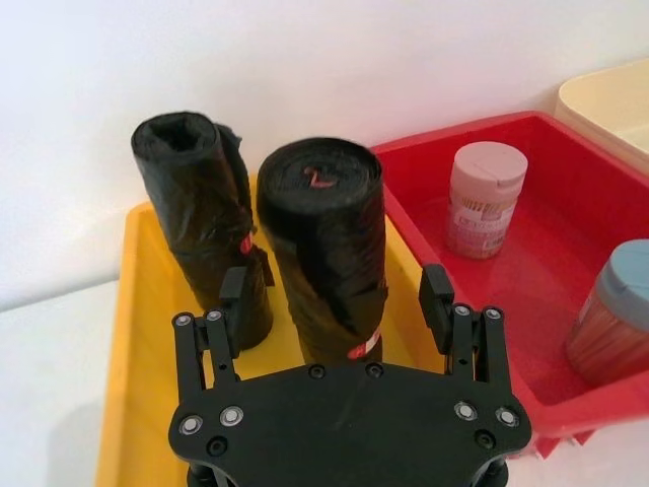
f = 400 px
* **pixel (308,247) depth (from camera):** 14 cm
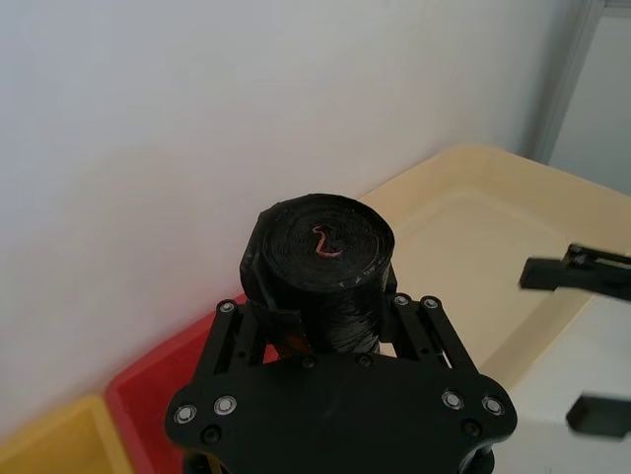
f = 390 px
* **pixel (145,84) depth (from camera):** 27 cm
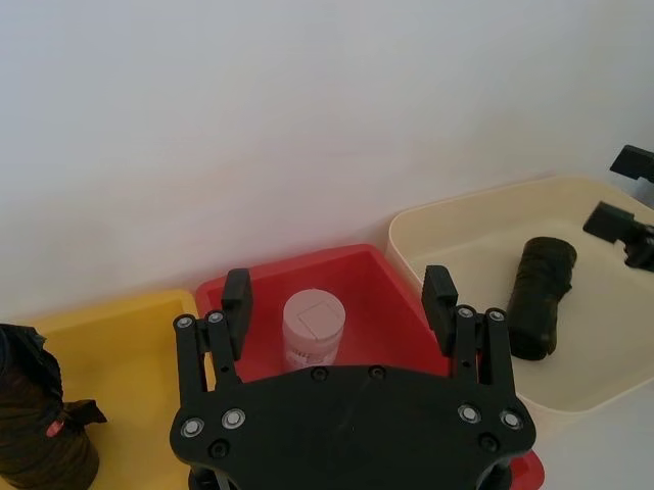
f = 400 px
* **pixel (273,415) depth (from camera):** 10 cm
